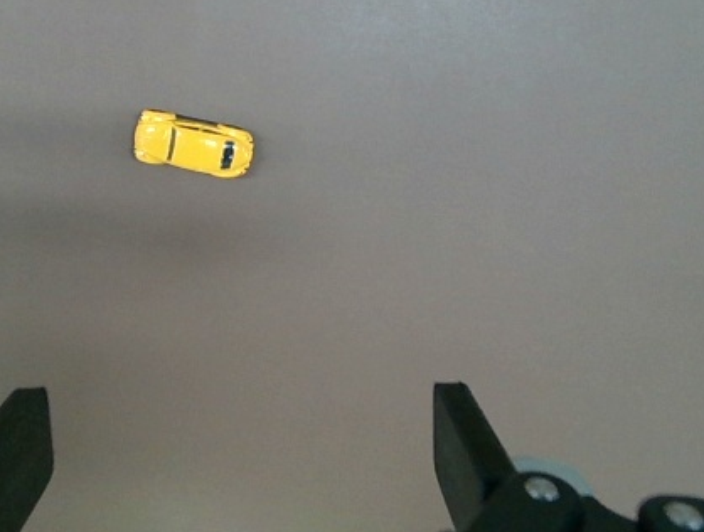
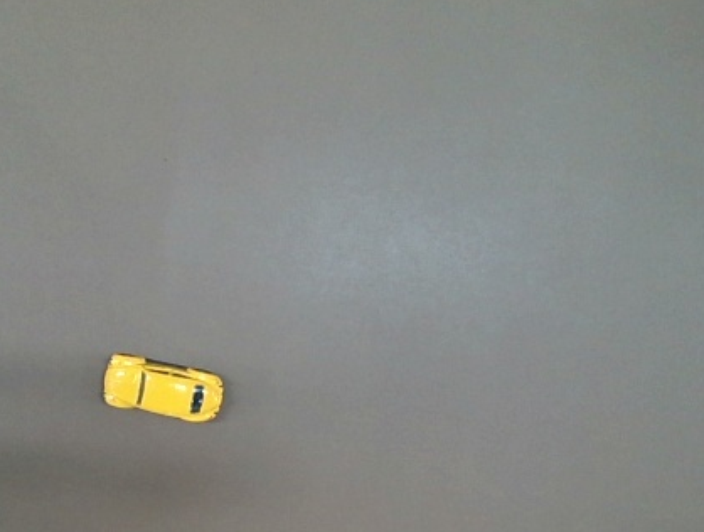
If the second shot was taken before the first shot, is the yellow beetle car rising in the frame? Yes
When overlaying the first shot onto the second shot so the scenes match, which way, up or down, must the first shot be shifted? Down
